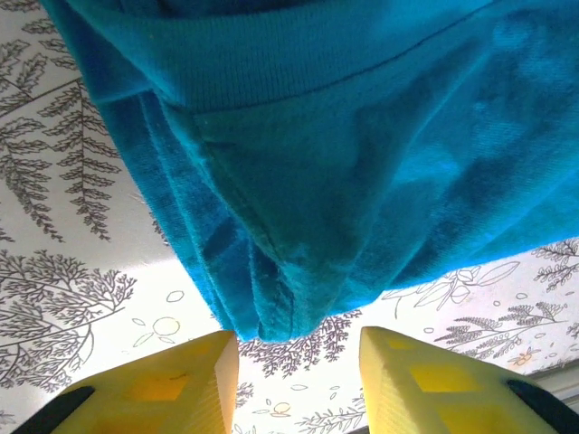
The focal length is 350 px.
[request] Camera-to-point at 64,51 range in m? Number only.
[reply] 0.084
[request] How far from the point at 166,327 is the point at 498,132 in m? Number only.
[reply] 0.127
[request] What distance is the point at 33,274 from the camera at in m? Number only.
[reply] 0.107
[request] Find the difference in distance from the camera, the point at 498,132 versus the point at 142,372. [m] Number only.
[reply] 0.032
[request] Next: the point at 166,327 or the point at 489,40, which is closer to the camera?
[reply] point at 489,40
